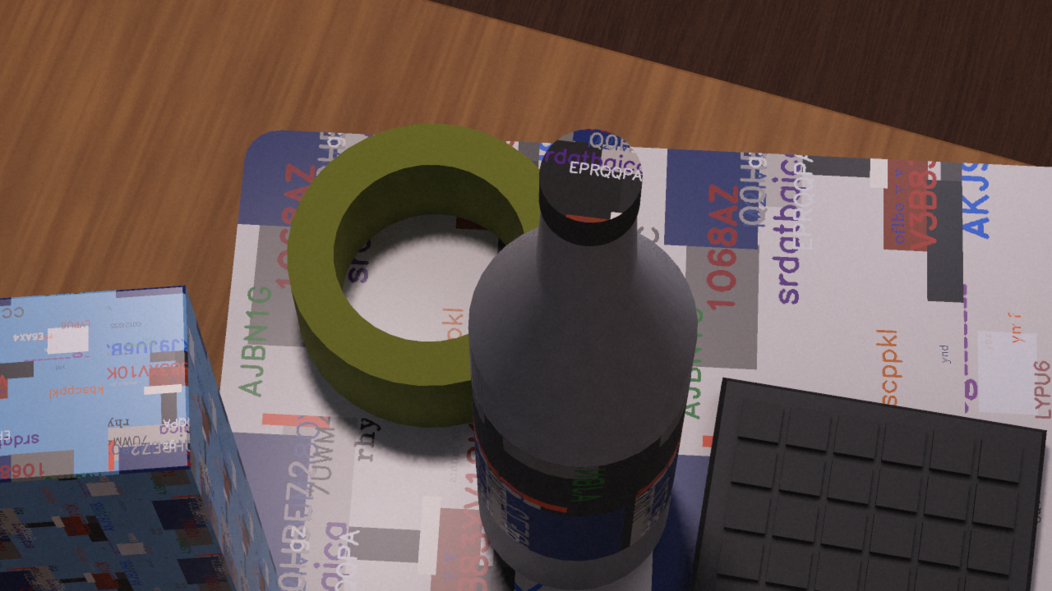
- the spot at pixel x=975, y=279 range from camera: 106 cm
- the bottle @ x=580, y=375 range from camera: 82 cm
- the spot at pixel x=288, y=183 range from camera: 107 cm
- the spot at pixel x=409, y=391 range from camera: 100 cm
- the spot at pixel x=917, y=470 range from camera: 101 cm
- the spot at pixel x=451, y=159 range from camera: 103 cm
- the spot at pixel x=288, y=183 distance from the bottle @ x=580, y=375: 29 cm
